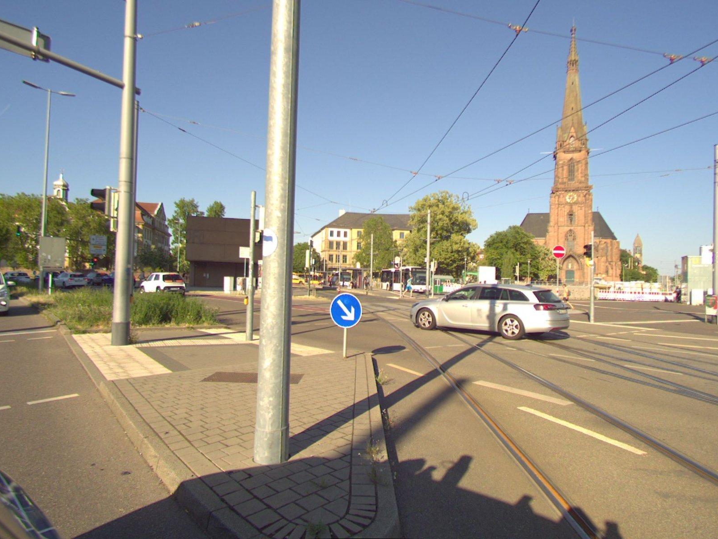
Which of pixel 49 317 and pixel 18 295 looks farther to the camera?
pixel 18 295

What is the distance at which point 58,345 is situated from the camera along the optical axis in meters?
9.32

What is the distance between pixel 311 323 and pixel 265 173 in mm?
12582

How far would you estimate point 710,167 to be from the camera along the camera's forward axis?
19.5 m

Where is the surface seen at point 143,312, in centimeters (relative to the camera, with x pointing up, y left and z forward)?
(-119, 609, 1278)

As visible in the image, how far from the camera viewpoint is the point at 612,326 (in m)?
16.4

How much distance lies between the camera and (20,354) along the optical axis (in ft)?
27.3

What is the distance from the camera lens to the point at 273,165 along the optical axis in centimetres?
329

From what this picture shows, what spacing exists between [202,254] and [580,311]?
43887mm

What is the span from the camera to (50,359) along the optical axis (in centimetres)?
787

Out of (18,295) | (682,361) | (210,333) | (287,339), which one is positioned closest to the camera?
(682,361)

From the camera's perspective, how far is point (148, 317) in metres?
13.0

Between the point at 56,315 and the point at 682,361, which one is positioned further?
the point at 56,315

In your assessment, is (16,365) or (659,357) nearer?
(16,365)

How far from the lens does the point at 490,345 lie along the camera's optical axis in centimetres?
1084

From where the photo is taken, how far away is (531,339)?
11501 millimetres

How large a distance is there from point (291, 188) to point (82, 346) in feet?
26.2

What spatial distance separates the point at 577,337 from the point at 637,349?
2229 mm

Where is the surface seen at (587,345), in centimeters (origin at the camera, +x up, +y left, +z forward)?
(-188, -585, 1137)

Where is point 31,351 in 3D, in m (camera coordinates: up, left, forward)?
(-1.52, 6.27, 8.67)

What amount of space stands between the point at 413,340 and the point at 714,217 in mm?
16829

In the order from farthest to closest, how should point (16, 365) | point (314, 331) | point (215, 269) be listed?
point (215, 269) > point (314, 331) > point (16, 365)

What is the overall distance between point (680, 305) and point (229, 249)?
4454 cm
